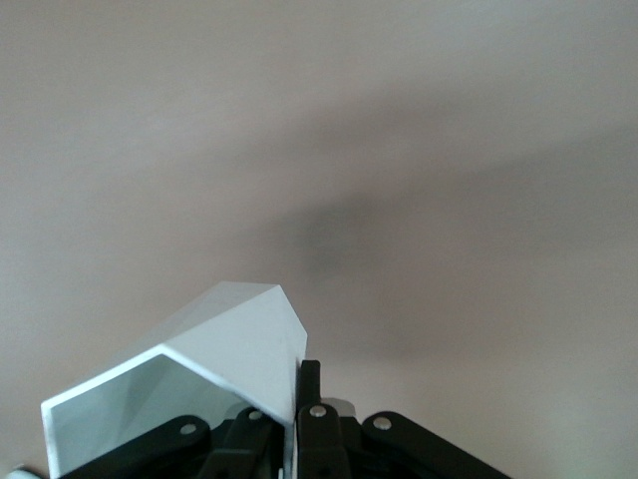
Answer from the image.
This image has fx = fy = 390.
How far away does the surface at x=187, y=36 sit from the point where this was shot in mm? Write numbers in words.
three hundred twenty-one millimetres

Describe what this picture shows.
A hollow, angular white object sits at the black jointed fingers of a gripper, in front of a plain beige-grey surface with soft shadows.

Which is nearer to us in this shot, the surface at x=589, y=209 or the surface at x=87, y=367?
the surface at x=589, y=209

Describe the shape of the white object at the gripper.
Angular and hollow, with a pointed top

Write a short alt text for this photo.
Black gripper fingers with an angular white object against a plain, shadowed background.

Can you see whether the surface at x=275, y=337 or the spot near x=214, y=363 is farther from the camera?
the surface at x=275, y=337

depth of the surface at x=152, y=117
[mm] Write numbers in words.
three hundred sixty-eight millimetres

